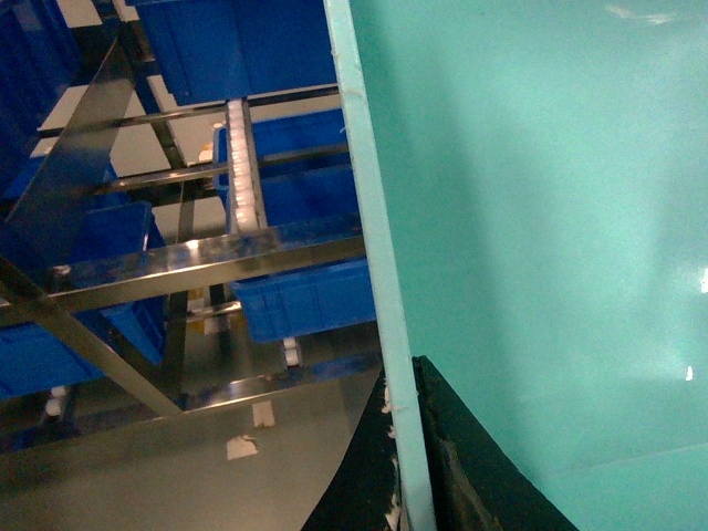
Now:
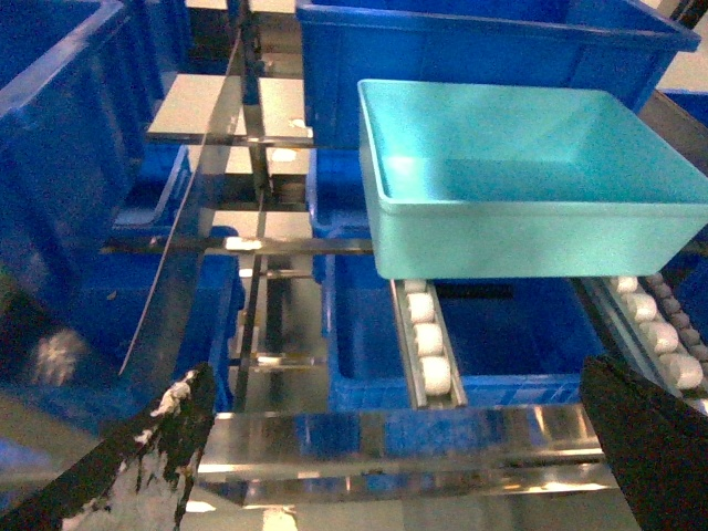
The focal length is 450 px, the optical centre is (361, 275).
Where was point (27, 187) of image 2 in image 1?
out of view
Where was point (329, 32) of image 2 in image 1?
[155, 13]
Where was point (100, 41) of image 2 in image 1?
out of view
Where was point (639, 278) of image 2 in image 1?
hidden
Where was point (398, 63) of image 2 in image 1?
[221, 28]
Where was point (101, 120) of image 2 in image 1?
out of view
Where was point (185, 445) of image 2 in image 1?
on the gripper
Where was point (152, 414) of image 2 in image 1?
on the gripper
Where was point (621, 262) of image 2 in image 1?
hidden
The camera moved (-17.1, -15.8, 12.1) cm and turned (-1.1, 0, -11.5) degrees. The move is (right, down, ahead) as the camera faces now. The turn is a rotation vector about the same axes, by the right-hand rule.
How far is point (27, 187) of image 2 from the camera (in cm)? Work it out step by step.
In image 1: out of view, so can't triangulate
Depth ~ 30.9 cm
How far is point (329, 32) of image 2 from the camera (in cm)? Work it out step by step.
In image 1: (155, 13)
Lens distortion: small
With the camera's turn undone = (155, 13) rotated by (1.1, 0, 11.5) degrees = (210, -35)
Parallax in x = 210 - 329 = -119 px
Pixels from centre = 210 - 361 = -151 px
Depth = (focal length * move right - pixels from centre * move ahead) / parallax = (450 * (-17.1) - (-151) * 12.1) / (-119) = (-7695 - (-1827.1)) / (-119) = -5867.9 / (-119) = 49.3 cm
